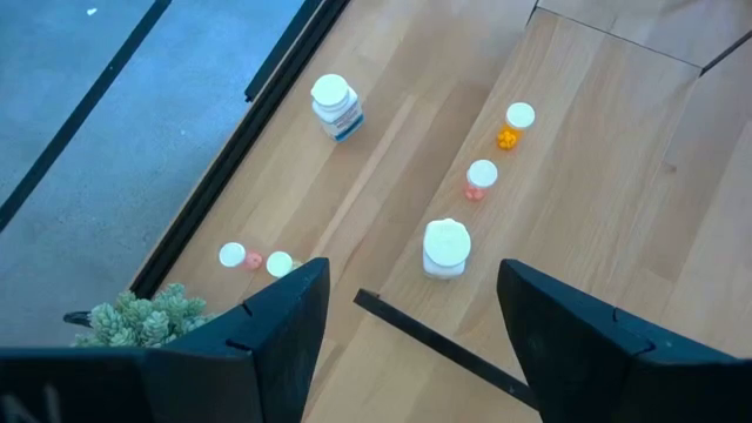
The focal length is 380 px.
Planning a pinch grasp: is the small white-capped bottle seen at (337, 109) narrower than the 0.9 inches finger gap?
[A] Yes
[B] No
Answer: B
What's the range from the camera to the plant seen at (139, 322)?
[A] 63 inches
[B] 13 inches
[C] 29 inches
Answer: B
